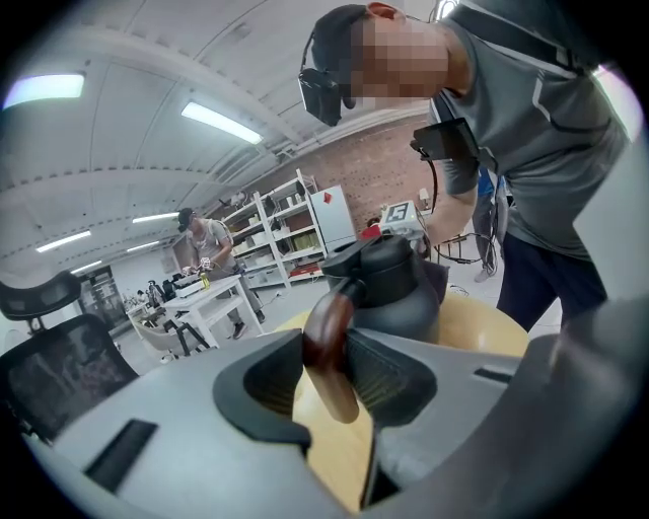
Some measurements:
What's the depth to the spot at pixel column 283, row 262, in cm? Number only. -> 311.7
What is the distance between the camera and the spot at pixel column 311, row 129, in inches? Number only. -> 100.0
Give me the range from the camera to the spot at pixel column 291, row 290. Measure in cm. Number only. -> 292.0
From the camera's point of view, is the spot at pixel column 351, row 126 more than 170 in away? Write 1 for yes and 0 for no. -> 0
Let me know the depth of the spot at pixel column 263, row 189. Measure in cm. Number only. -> 337.2
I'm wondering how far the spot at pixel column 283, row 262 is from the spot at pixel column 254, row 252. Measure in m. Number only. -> 0.755
